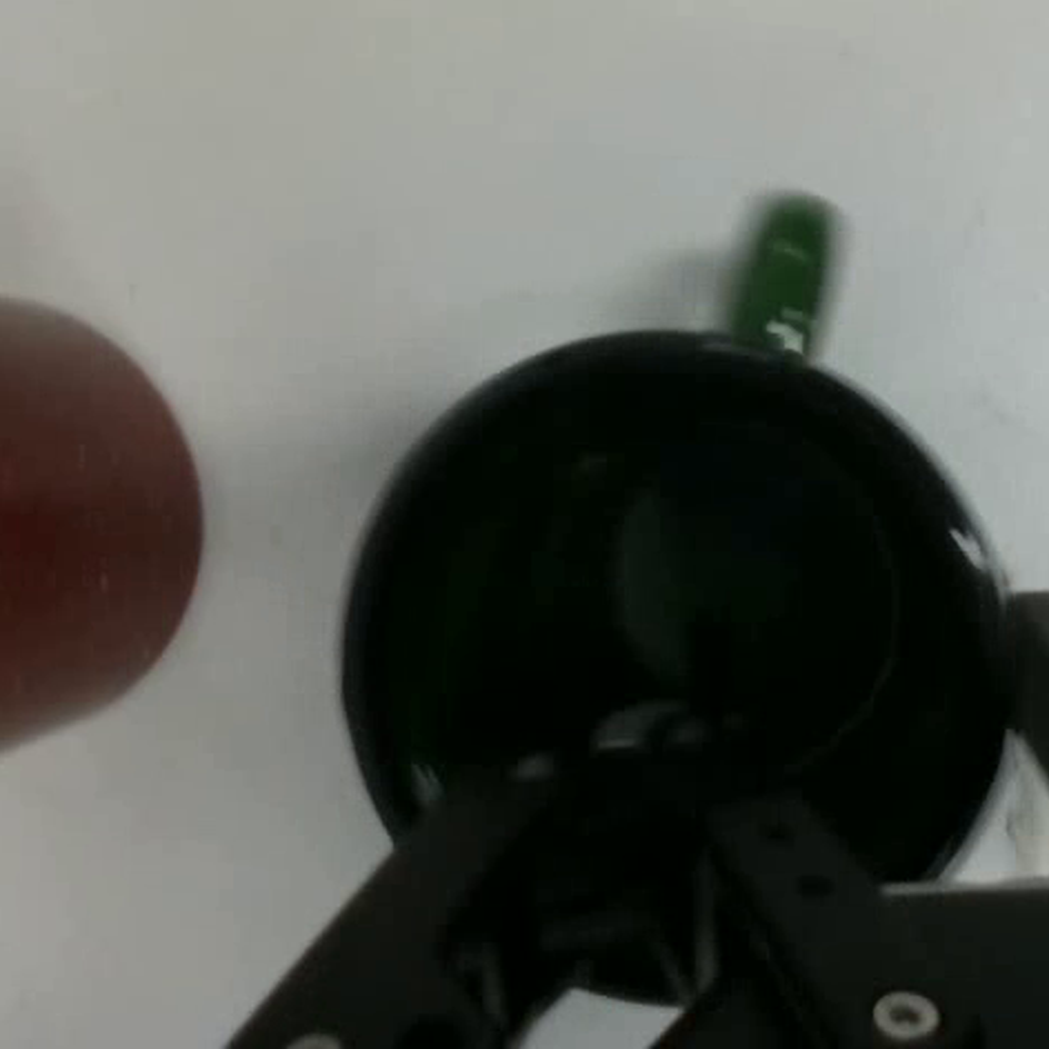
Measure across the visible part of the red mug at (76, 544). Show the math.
Physical size ≈ 7.4 cm
Edge pixels: (76, 321), (76, 718)
Size in pixels = 718 - 321 = 397 px
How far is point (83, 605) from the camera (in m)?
0.221
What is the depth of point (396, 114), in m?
0.254
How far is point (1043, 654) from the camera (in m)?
0.169
